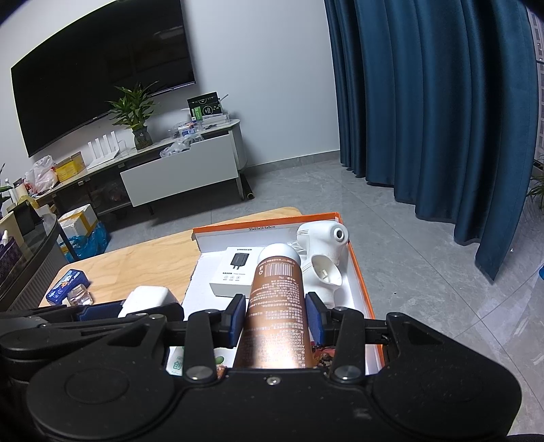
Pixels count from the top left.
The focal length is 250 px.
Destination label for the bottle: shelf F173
depth from camera for pixel <136, 231>
[inches] A rough figure will do. Number only.
54

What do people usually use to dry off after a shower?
A towel

What's the depth of the brown tube @ <277, 299> in this frame? [inches] A rough figure will do. Number only.
5

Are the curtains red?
No, the curtains are dark blue.

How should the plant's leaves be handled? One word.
Gently

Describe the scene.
A black gripper holds a brown bottle with a light cap above an open white box with orange edges on a wooden table. Other items, some of them white, sit in the box. Behind it are a gray tiled floor, dark blue curtains, and a low cabinet with a plant beneath a large black screen.

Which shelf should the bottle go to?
Shelf F173

Find the depth of pixel <175, 258>. [inches] A rough figure will do. Number only.
16

